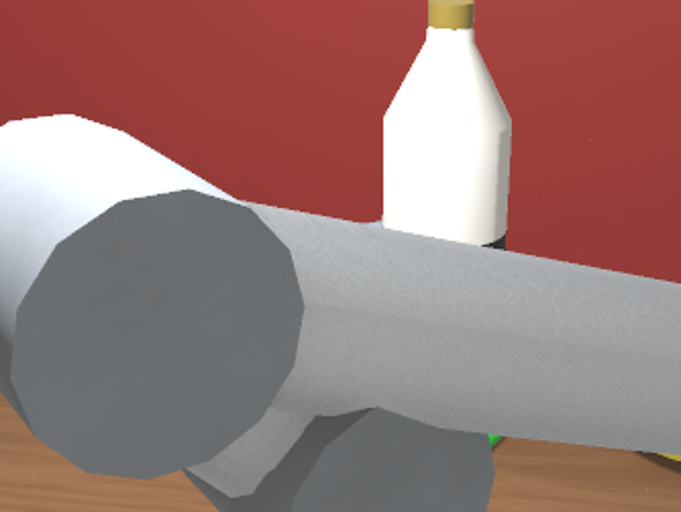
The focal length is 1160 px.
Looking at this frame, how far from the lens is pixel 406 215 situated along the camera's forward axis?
786 millimetres

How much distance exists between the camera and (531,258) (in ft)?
1.57

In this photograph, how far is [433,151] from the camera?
0.76m

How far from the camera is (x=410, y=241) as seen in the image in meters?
0.45

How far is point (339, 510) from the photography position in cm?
44.6

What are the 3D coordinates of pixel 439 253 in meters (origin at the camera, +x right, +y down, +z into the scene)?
(0.038, -0.001, 0.449)

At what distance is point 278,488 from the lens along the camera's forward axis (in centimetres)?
44.1

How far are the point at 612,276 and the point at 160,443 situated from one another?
20.8 centimetres

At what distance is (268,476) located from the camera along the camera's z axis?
17.64 inches

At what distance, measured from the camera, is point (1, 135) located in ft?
1.45

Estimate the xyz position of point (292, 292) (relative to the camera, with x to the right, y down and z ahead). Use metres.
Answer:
(-0.016, 0.013, 0.403)

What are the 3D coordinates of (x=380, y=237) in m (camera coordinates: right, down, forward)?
(0.015, -0.007, 0.443)

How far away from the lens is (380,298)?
0.42m
